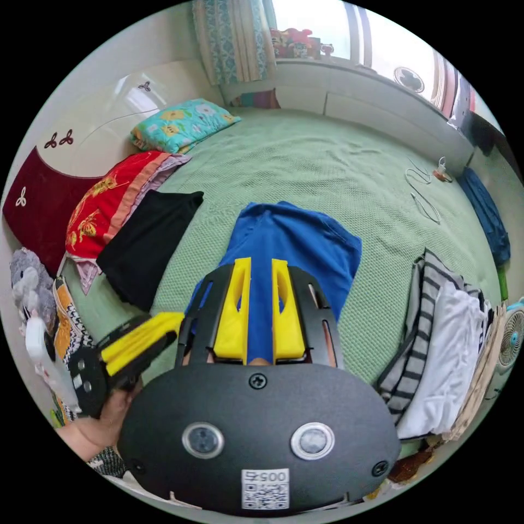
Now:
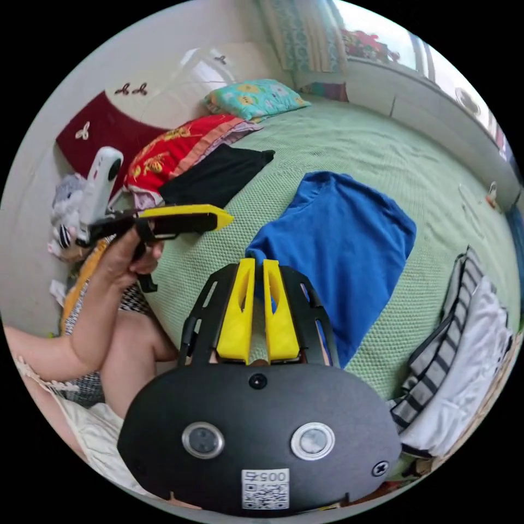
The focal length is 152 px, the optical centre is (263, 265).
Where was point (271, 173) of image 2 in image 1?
[202, 223]
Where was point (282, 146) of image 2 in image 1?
[212, 180]
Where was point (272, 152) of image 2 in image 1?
[200, 194]
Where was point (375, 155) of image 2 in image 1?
[312, 169]
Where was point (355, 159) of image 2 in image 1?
[290, 182]
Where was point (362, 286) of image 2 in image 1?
hidden
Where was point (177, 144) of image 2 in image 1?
[106, 199]
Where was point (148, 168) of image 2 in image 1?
[83, 233]
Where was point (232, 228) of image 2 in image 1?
[175, 301]
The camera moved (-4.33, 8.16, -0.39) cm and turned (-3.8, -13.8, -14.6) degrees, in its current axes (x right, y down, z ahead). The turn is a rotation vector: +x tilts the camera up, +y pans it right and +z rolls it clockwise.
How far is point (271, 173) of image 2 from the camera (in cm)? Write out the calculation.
Match in image 1: (202, 223)
Lens distortion: too large to triangulate
Depth ≈ 31.9 cm
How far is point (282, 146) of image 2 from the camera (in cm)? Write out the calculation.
Match in image 1: (212, 180)
Lens distortion: too large to triangulate
Depth ≈ 38.3 cm
